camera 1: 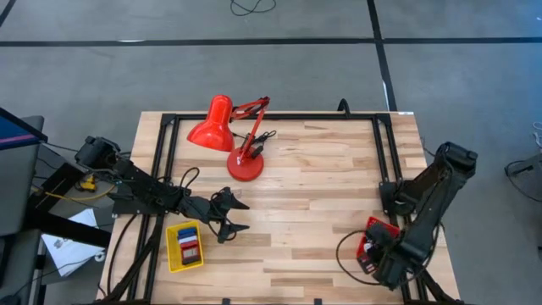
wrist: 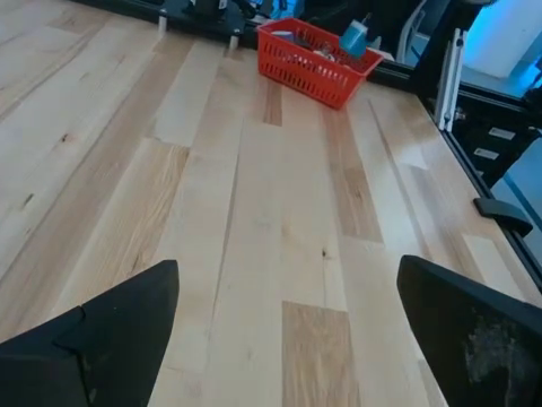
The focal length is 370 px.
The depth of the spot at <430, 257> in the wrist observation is 312 mm.
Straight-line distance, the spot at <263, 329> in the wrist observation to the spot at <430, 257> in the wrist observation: 170 mm.
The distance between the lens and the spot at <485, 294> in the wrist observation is 80 mm.
